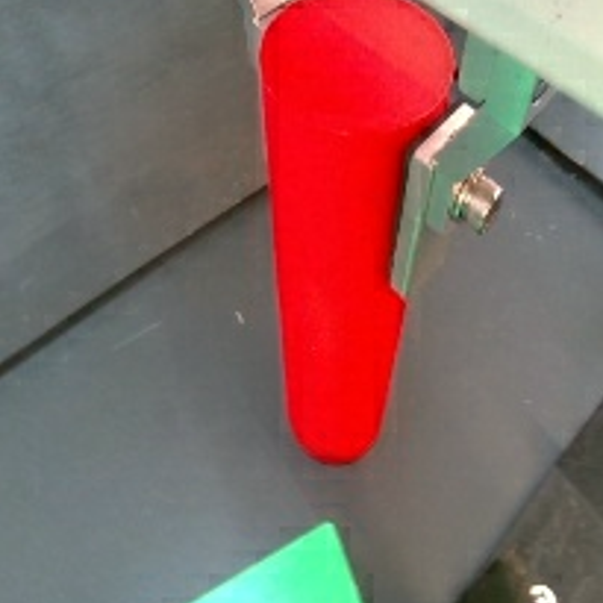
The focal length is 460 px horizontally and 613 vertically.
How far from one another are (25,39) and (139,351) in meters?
0.136

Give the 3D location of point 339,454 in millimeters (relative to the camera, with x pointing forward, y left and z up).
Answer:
(213, -18, -53)

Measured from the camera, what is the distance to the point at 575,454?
207 millimetres

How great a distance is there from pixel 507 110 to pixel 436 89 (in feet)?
0.082

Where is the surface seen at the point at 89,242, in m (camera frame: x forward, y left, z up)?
(0.263, 0.120, 0.025)

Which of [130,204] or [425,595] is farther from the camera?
[130,204]

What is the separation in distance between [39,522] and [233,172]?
0.583 ft

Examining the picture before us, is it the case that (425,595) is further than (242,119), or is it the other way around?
(242,119)

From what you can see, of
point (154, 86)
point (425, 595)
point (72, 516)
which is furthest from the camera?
point (154, 86)

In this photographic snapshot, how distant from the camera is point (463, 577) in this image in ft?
0.652

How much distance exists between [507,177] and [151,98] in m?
0.235

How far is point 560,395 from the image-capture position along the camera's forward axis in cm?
23.6

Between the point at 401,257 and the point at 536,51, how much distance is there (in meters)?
0.064

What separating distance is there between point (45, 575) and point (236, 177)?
18.9cm

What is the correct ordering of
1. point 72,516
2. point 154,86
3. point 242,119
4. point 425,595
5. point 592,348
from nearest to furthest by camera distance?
point 425,595 < point 72,516 < point 592,348 < point 154,86 < point 242,119

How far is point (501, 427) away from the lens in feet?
0.752

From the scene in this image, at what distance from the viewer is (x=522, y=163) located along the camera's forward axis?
0.318 meters

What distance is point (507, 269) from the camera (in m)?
0.275

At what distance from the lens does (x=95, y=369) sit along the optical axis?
25.4 centimetres

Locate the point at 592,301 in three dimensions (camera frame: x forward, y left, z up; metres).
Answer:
(0.262, -0.171, 0.000)

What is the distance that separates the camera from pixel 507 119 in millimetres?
93

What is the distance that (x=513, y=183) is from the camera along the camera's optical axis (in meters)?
0.309

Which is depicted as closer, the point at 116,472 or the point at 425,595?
the point at 425,595
